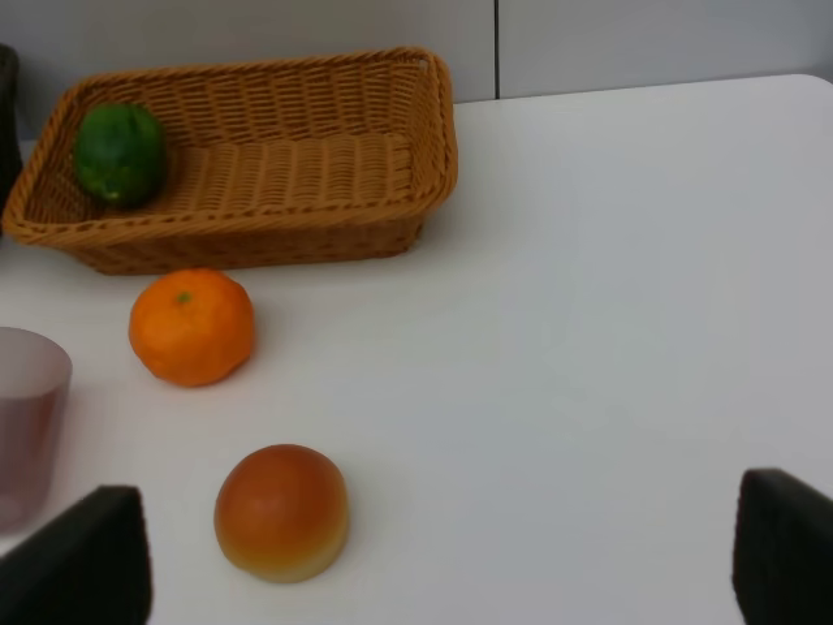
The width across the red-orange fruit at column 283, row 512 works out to 6.5 centimeters.
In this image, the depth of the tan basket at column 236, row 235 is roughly 50.3 centimeters.
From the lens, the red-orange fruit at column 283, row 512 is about 36.9 centimeters away.
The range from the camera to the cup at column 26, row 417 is 42.7 centimeters.
